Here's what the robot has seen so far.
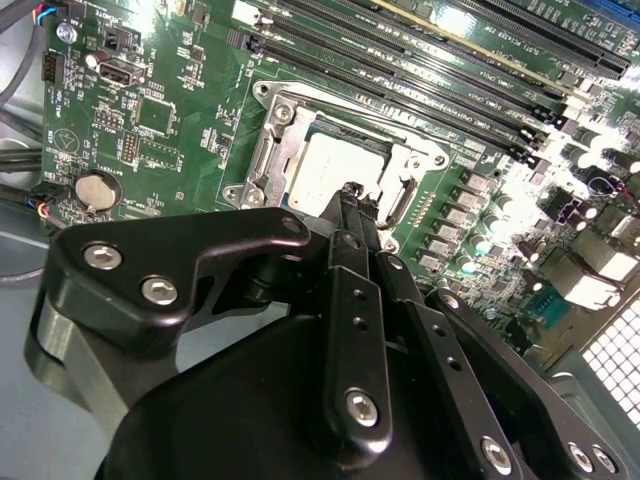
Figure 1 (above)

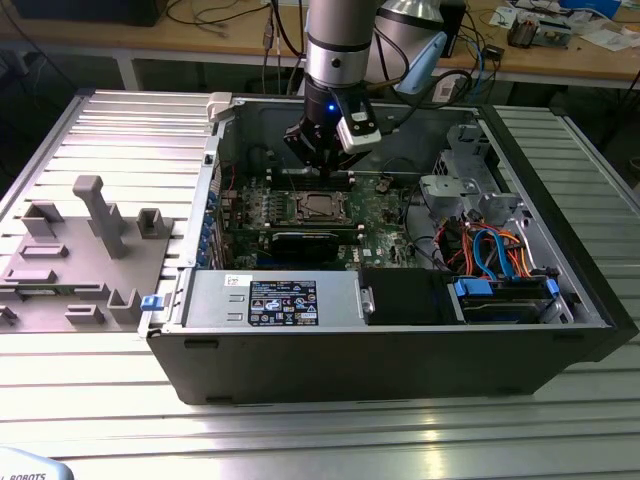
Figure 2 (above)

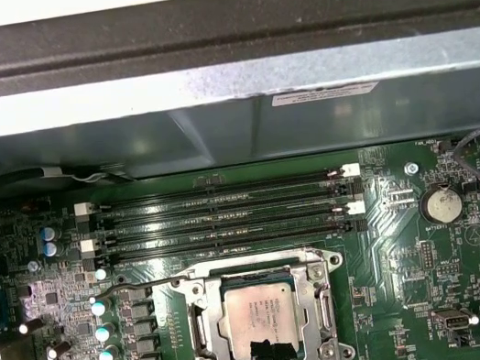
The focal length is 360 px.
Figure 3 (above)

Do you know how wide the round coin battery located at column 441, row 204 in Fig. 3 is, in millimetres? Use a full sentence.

The true width of the round coin battery located at column 441, row 204 in Fig. 3 is 23 mm.

